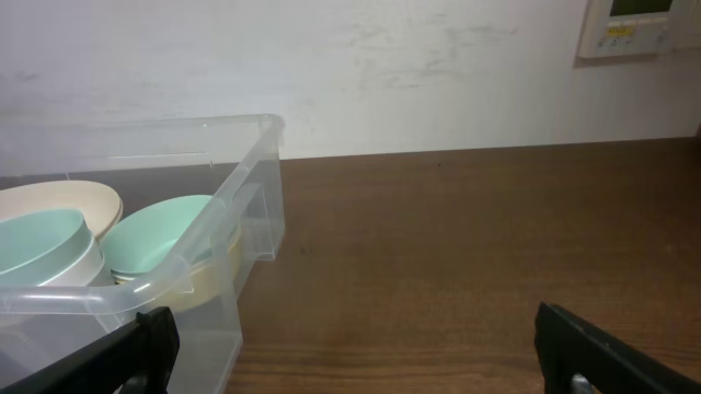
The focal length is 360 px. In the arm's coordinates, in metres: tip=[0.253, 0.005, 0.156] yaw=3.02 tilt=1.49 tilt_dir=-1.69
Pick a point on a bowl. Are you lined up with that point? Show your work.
Bowl: pixel (85, 196)
Where the gripper would land if lowered vertically: below the picture
Gap right in the picture ≈ -0.309 m
Gap up in the picture ≈ 0.285 m
Picture right, in the arm's axes = (cos(yaw), sin(yaw)) = (cos(3.02), sin(3.02)) = (-0.993, 0.121)
Picture up, in the arm's axes = (-sin(yaw), cos(yaw)) = (-0.121, -0.993)
Move = gap right × picture right + gap up × picture up = -0.309 × (-0.993, 0.121) + 0.285 × (-0.121, -0.993) = (0.272, -0.320) m
Goal = tip + move = (0.253, 0.005) + (0.272, -0.320) = (0.525, -0.315) m
Distance to move = √(0.272² + (-0.320)²) = 0.420 m
Lined up (within 0.02 m)? 0.420 ≥ 0.02, so no
